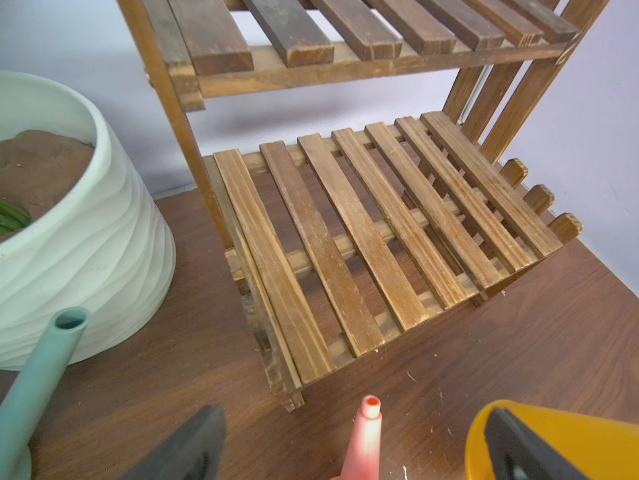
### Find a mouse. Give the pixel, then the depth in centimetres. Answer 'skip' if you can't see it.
skip

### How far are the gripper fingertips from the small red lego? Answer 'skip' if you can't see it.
skip

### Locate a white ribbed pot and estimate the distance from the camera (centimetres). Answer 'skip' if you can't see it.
(70, 256), 19.1 centimetres

